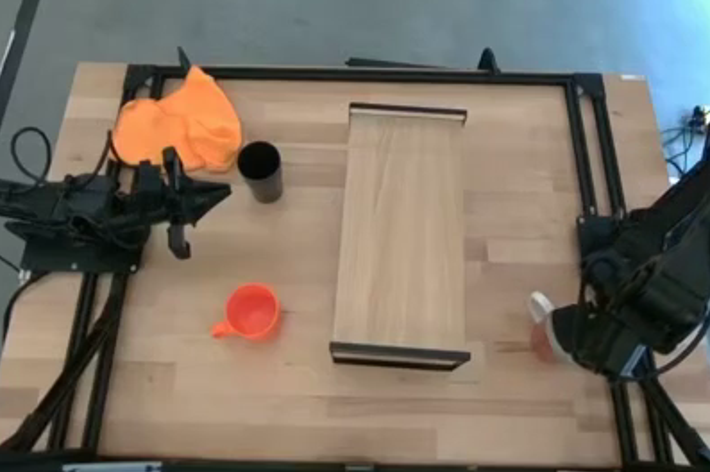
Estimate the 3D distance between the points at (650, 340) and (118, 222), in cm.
73.5
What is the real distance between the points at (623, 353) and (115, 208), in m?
0.697
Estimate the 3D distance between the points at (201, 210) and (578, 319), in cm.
57.9
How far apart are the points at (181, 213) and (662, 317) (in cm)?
64.8
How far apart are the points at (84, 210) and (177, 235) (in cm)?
12.8
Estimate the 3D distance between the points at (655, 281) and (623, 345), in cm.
9.3
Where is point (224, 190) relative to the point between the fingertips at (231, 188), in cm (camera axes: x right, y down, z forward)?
-0.9, 0.2, -0.9
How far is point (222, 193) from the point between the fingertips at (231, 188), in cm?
1.9
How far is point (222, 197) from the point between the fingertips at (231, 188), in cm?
2.0
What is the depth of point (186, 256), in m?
0.848
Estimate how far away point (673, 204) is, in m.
0.833
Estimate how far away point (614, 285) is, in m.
0.776
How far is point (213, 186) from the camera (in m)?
0.890
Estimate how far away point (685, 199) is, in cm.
81.5
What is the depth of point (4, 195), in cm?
87.4
